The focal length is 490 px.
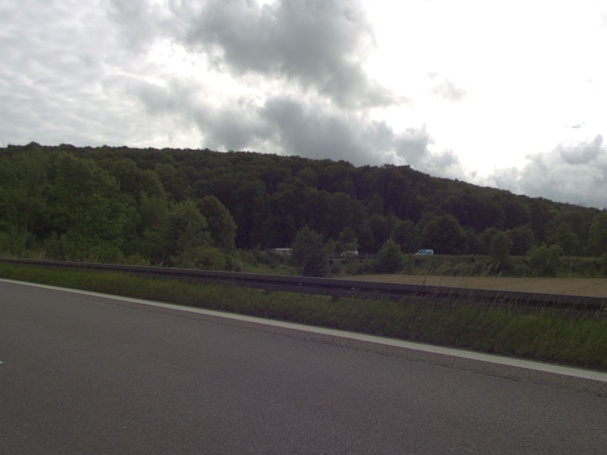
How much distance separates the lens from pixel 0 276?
20591mm

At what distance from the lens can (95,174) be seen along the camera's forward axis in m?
76.6

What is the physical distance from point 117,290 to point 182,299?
3102mm

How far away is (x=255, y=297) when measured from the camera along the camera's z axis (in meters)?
9.92

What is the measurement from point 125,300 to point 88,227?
70.9 m

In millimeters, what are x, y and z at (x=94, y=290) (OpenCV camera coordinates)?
(-5802, 1715, 14357)

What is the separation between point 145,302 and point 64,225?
71539 mm

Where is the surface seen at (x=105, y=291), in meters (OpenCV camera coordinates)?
(-5.36, 1.71, 13.93)

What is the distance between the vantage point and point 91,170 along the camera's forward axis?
76.6m

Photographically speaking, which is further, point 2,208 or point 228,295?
point 2,208

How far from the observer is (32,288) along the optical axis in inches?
626

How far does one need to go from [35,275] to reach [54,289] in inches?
140

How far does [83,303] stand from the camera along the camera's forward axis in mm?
11814

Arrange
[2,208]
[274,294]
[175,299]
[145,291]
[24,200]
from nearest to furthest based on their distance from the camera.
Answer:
[274,294]
[175,299]
[145,291]
[2,208]
[24,200]

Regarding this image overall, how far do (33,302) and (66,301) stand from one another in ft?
3.13

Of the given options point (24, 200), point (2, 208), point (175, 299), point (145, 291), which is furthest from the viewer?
point (24, 200)

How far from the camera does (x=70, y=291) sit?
14.5 m

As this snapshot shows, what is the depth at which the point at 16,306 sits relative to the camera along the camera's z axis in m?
11.3

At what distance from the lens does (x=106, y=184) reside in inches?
3019

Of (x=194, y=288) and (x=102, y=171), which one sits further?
(x=102, y=171)

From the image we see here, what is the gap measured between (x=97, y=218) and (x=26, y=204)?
664 inches

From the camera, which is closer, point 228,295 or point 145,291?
point 228,295

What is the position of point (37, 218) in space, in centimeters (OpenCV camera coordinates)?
(-4272, -144, 8371)
